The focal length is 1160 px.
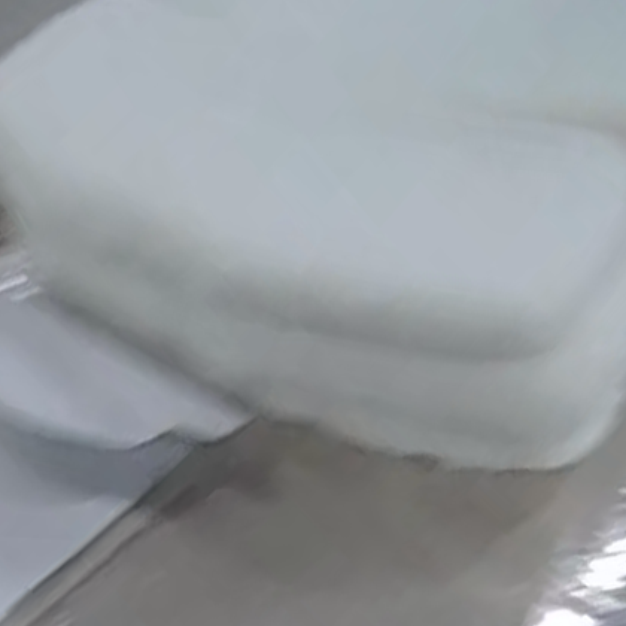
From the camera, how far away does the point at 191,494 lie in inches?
30.25

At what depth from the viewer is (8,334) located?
0.798 meters

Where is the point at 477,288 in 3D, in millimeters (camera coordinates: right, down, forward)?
(130, -19, 912)

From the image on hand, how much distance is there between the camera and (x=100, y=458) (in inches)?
30.52

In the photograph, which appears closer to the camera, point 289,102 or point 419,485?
point 419,485

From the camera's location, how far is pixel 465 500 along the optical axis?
76.9 centimetres

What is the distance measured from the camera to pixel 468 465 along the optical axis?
0.775 m

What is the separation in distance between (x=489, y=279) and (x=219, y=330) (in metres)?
0.227

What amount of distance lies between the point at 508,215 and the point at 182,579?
1.160 feet

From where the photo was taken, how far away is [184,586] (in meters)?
0.749

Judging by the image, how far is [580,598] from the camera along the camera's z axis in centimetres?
74.8

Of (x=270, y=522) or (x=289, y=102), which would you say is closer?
(x=270, y=522)

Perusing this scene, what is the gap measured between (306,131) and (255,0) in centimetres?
11.3

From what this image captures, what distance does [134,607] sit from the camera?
29.24 inches

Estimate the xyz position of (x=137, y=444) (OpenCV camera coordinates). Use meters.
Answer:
(-0.117, 0.088, 0.778)

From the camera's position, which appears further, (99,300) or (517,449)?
(99,300)

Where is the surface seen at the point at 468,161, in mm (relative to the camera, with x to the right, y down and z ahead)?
(115, -112, 857)

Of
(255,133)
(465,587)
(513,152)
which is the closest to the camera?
(465,587)

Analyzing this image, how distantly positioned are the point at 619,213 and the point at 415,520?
289mm

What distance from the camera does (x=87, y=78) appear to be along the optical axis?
0.921 metres

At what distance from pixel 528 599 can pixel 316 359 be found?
207mm

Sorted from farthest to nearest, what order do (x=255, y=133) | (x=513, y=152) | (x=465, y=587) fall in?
1. (x=255, y=133)
2. (x=513, y=152)
3. (x=465, y=587)

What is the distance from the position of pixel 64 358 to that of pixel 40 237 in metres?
0.100
